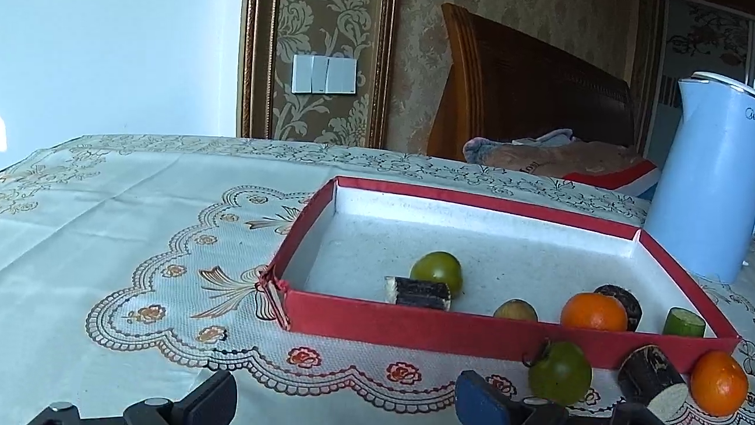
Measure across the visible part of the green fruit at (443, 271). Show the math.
Physical size: about 3.1 cm
Opposite edges: (418, 260), (462, 280)
Size in the image = sqrt((462 - 418)^2 + (280 - 260)^2) = 48 px
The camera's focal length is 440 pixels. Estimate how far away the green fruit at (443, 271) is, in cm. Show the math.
Distance from the camera = focal length * physical size / size in the image = 440 * 3.1 / 48 = 28.4 cm
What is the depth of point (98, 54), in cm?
68.4
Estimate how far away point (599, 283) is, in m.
0.325
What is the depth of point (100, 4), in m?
0.635
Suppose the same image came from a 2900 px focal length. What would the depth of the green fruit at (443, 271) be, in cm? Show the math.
Distance from the camera = focal length * physical size / size in the image = 2900 * 3.1 / 48 = 187.3 cm
